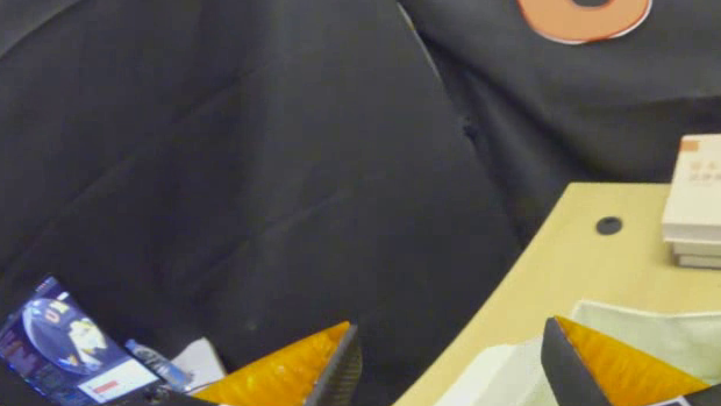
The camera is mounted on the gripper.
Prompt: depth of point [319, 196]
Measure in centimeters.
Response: Roughly 91.2 cm.

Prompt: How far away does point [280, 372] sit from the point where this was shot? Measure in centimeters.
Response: I'd say 11.0 cm.

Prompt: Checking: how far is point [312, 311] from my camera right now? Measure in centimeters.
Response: I'd estimate 95.3 cm.

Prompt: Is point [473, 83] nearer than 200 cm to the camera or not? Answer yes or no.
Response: yes

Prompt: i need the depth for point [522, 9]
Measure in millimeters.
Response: 681 mm.

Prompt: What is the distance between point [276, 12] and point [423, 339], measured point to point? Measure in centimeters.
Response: Roughly 109.2 cm.

